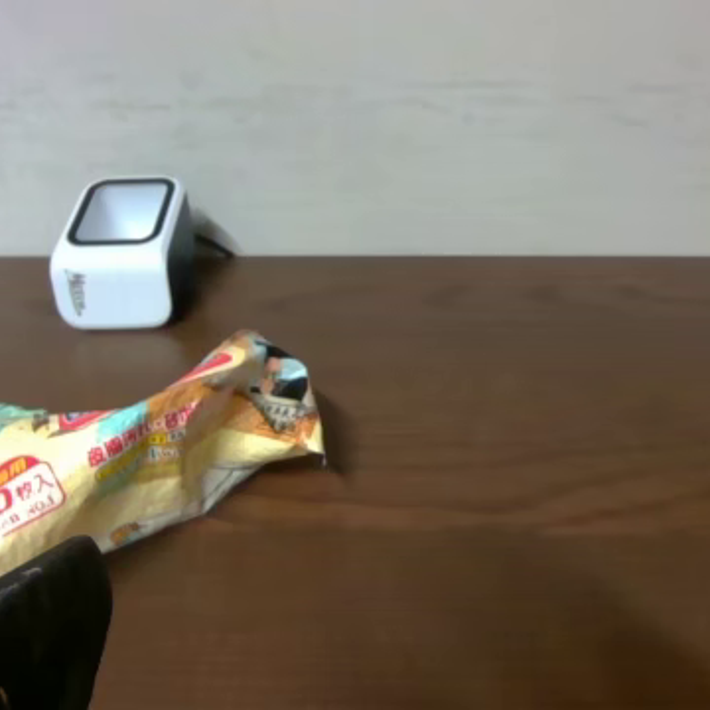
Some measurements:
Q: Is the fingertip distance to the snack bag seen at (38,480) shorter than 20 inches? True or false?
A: True.
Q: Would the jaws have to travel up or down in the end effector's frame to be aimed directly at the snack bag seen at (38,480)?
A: Down.
